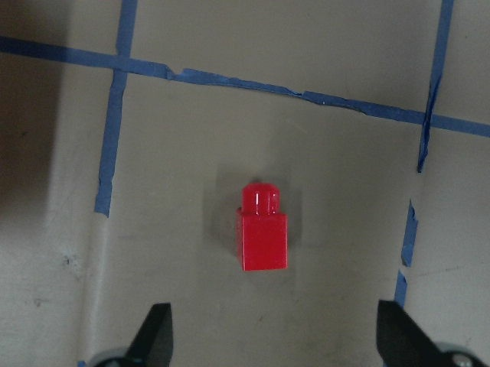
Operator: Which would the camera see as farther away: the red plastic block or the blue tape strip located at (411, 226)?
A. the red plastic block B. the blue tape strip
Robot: B
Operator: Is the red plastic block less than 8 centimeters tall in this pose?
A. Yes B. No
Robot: A
